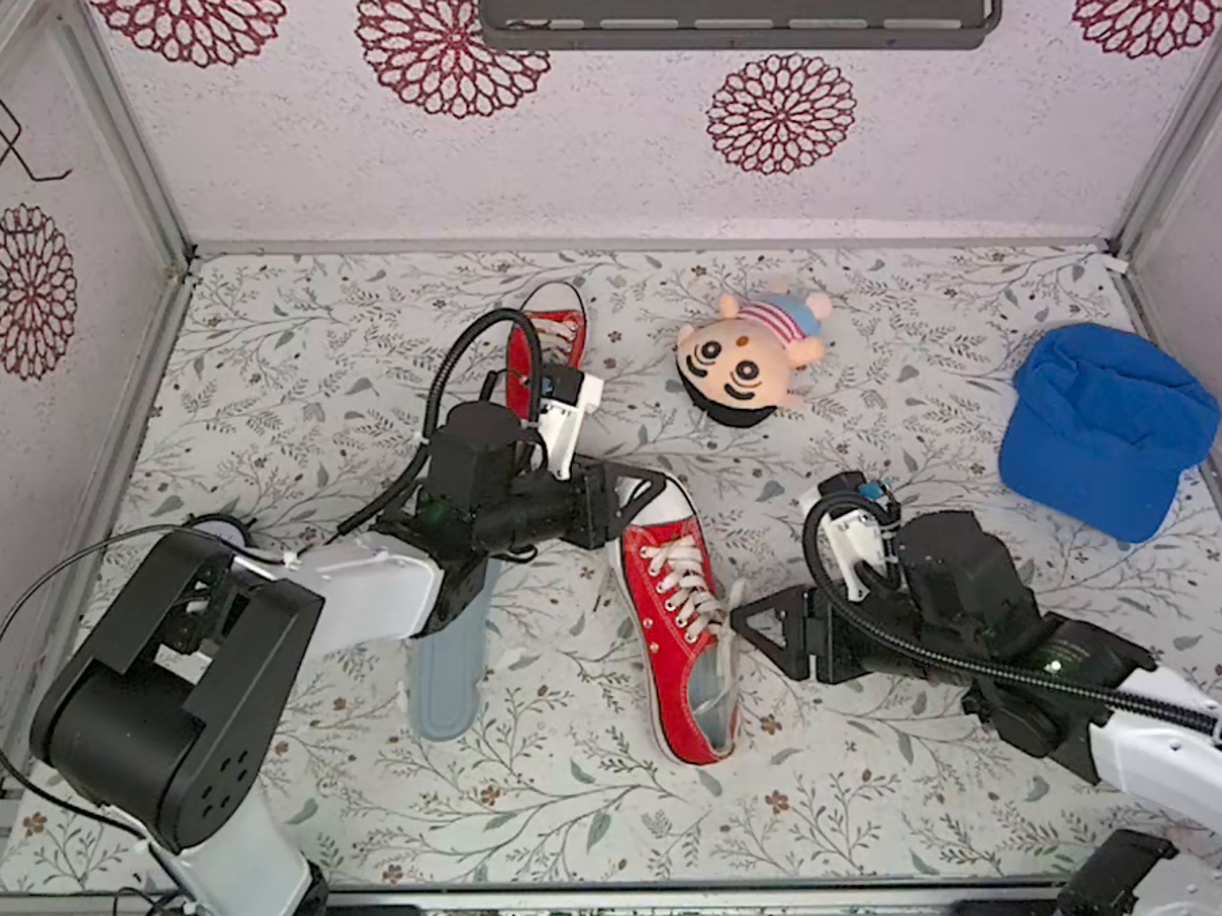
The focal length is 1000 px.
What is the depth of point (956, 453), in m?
1.050
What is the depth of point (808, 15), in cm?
95.5
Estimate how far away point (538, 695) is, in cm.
88.7
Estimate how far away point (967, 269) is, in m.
1.223
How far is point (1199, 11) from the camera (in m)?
1.044
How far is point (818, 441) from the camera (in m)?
1.063
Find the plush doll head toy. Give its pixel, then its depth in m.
(737, 367), 1.016 m
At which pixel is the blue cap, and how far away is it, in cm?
(1102, 432), 102.3 cm
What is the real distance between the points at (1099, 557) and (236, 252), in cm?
103.4
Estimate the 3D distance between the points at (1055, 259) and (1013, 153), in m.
0.152
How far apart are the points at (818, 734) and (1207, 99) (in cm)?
79.7
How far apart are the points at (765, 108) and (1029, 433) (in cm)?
45.8
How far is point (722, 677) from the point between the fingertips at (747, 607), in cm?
6.3
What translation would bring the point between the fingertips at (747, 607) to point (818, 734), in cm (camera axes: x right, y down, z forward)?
7.0, 12.8, 6.8
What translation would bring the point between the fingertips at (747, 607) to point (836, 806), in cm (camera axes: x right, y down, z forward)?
7.8, 17.2, 3.0
